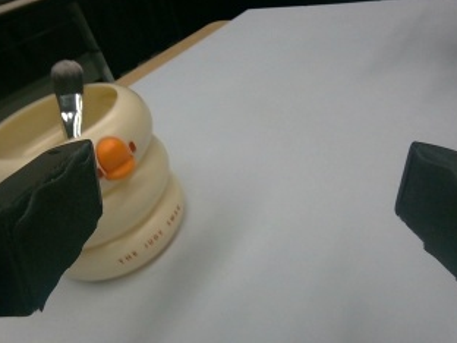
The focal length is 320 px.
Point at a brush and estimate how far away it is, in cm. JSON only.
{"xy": [69, 94], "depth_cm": 20.7}
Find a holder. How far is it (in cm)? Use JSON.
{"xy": [131, 203], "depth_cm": 17.9}
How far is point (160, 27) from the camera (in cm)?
254.0
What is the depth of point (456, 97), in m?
0.280
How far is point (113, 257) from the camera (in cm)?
19.0
